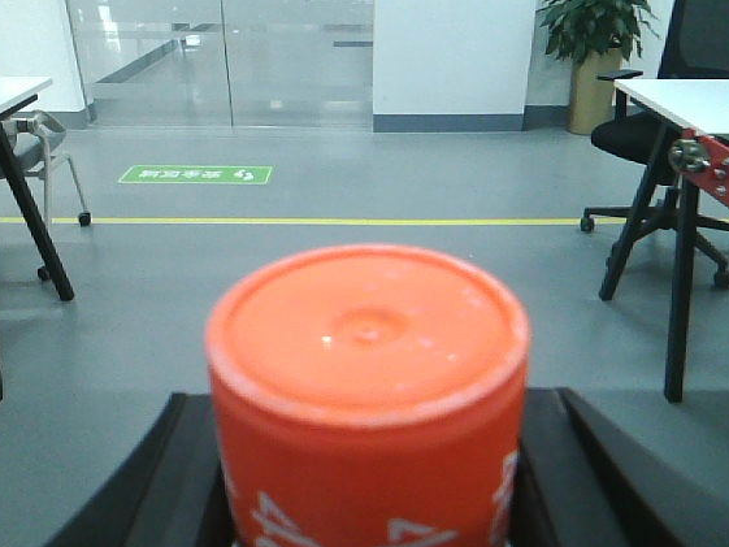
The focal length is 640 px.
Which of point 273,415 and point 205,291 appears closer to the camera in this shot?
point 273,415

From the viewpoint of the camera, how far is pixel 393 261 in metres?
0.097

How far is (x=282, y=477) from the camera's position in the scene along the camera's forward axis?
0.077m

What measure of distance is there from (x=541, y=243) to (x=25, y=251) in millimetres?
2081

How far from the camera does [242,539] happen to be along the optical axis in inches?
3.45

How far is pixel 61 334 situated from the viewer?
2.039m

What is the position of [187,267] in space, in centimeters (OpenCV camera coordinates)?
(-67.4, -2.6, 245.5)

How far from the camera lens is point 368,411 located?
0.237 ft

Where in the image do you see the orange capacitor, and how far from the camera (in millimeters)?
(365,372), 78 millimeters

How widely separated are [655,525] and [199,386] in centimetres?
180.7

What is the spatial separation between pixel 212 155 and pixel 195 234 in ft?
3.797

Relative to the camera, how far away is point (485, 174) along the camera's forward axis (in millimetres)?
3399

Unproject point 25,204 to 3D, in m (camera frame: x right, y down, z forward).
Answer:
(-1.032, -0.211, 1.963)

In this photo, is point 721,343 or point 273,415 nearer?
point 273,415

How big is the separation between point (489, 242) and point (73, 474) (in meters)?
1.742

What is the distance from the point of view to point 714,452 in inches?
61.49

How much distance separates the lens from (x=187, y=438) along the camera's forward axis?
0.327 feet

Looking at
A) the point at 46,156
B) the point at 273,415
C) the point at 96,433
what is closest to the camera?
the point at 273,415
